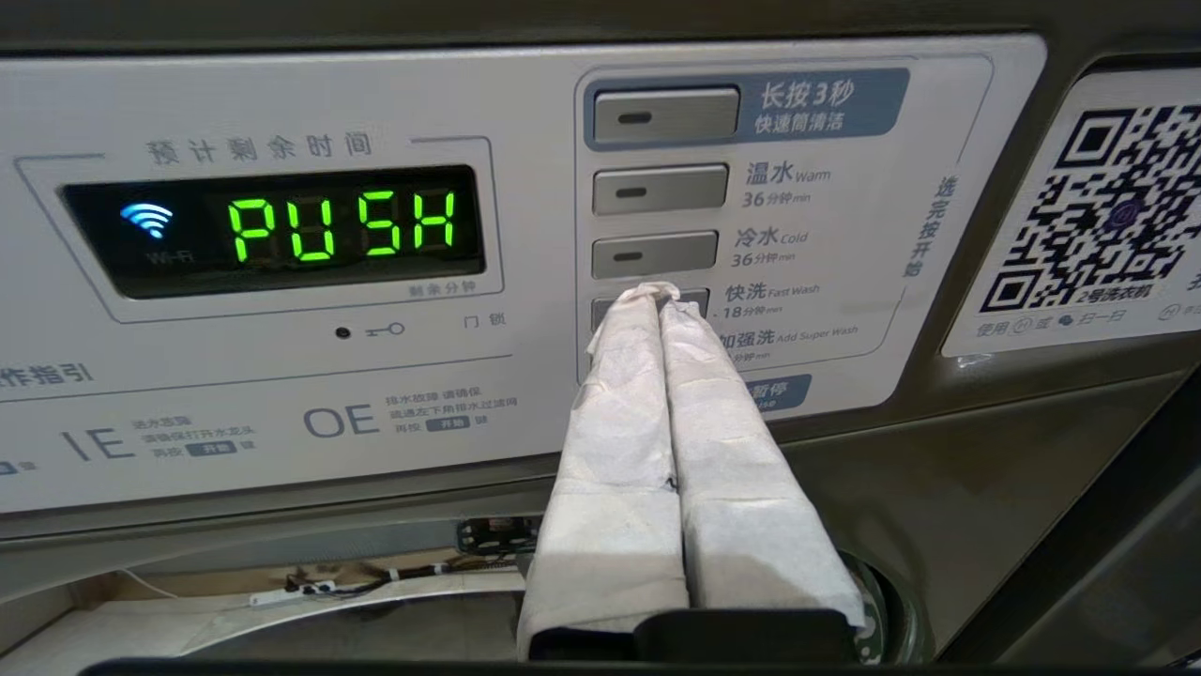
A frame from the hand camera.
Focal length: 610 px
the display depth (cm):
11
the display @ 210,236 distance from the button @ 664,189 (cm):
8
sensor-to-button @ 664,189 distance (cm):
11
